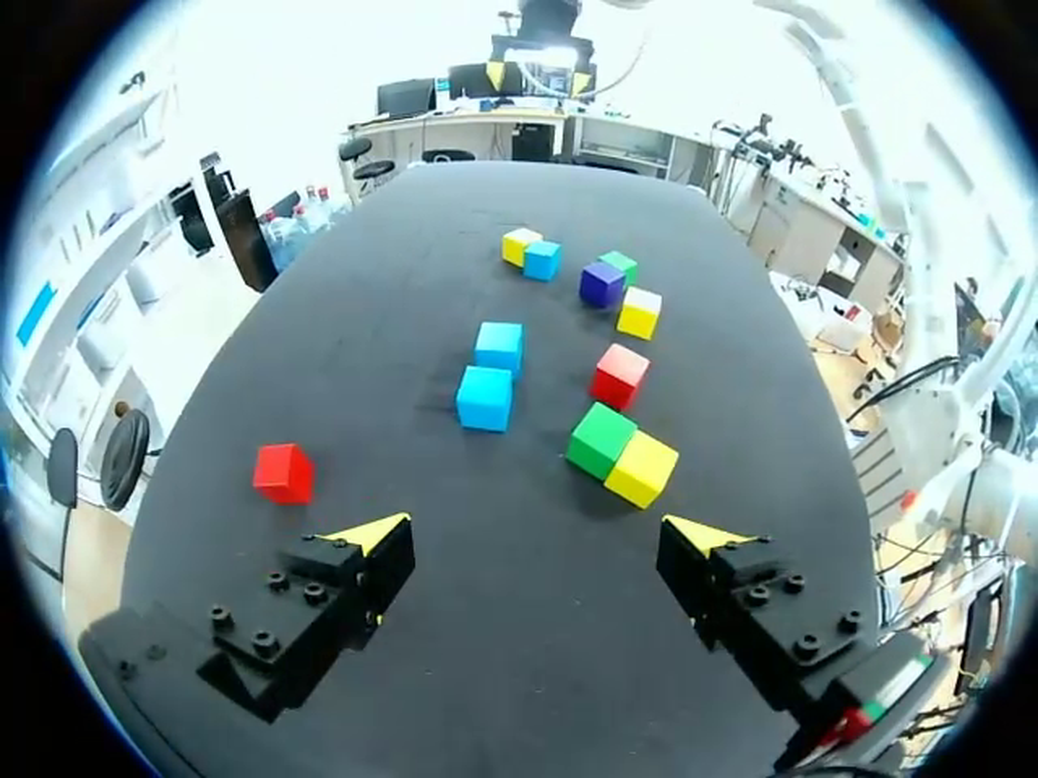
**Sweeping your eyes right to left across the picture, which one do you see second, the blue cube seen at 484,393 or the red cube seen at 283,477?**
The red cube.

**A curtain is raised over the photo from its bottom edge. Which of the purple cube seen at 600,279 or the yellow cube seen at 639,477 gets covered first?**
The yellow cube.

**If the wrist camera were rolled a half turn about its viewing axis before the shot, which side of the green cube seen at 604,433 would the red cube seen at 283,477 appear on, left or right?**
Right.

